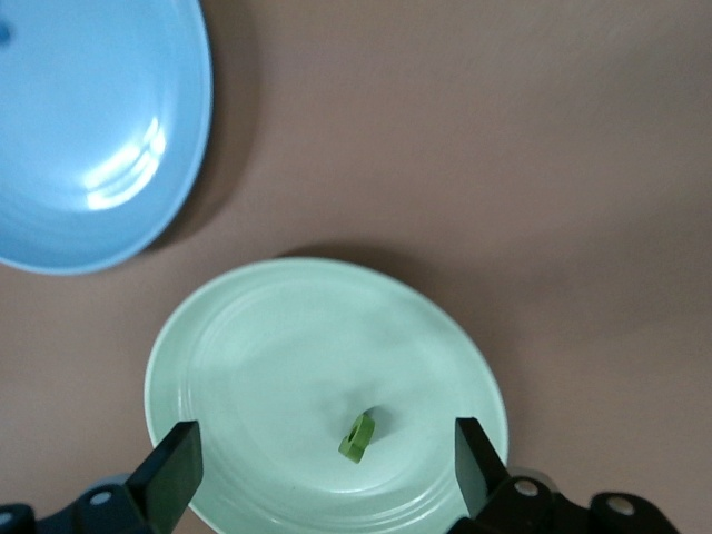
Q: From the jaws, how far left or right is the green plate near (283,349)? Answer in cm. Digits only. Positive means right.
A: -3.1
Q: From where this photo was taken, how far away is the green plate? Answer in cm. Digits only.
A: 24.3
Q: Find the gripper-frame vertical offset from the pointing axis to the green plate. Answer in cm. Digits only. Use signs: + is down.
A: -0.5
